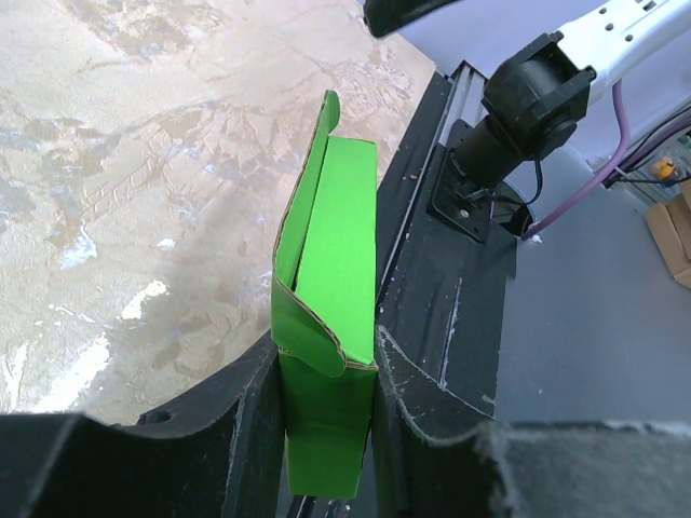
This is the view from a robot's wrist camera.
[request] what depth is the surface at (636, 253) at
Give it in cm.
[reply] approx. 60.7 centimeters
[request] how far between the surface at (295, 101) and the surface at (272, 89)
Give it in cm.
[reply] approx. 2.4 centimeters
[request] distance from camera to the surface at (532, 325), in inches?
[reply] approx. 15.5 inches
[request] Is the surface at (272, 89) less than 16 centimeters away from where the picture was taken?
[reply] no
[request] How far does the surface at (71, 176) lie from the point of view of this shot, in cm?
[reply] approx. 25.5 centimeters
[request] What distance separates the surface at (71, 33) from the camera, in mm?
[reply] approx. 314 millimeters
